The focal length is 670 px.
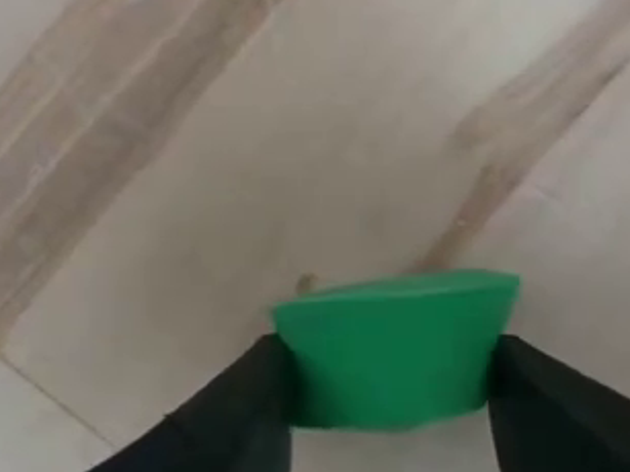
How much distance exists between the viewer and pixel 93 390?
0.11 m

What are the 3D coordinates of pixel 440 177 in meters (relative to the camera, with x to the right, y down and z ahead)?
(0.020, -0.009, 0.108)

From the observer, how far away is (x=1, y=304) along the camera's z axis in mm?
108

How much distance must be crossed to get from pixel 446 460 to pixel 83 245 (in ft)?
0.23

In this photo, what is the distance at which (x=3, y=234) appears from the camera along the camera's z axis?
10.7 centimetres

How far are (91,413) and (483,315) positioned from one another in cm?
6.6

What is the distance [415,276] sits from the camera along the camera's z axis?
110mm

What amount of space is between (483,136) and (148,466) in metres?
0.07

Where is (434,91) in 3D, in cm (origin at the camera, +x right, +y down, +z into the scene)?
(1.9, -2.3, 10.6)

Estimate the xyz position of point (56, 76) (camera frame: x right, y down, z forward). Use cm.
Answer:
(-4.0, -2.5, 10.4)

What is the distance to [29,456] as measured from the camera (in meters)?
0.11

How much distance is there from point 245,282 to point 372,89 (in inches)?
1.47

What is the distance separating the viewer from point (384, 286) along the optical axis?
10.2 centimetres

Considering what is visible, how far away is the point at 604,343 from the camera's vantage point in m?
0.11

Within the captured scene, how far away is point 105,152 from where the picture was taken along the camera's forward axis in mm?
106

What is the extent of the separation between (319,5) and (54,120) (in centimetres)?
4.5

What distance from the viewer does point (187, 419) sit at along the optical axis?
0.07 m

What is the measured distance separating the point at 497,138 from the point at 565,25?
0.02 meters
